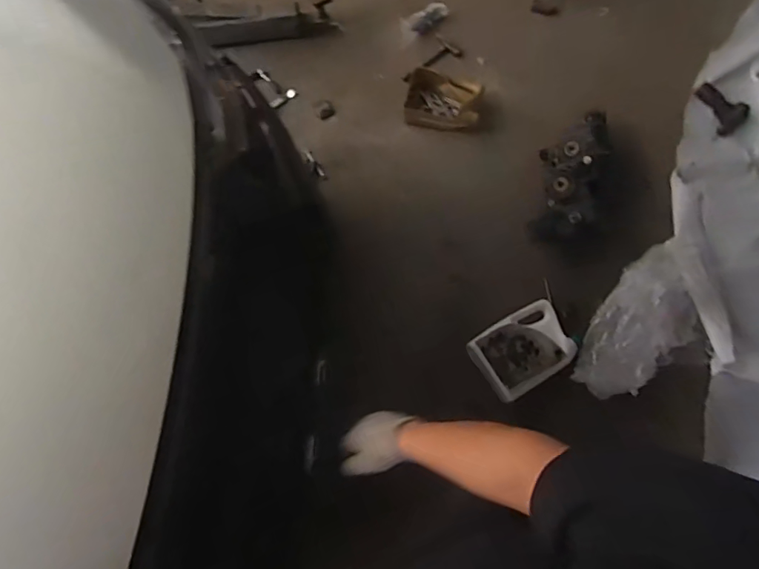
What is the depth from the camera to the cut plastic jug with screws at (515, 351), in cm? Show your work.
Edge pixels: (478, 368), (558, 318)
Physical span parallel to the image plane ≈ 29.0 cm
Span in the image = sqrt((558 - 478)^2 + (368 - 318)^2) = 94 px
Focal length ≈ 480 px
Depth = focal length * physical span / span in the image = 480 * 29.0 / 94 = 148.1 cm
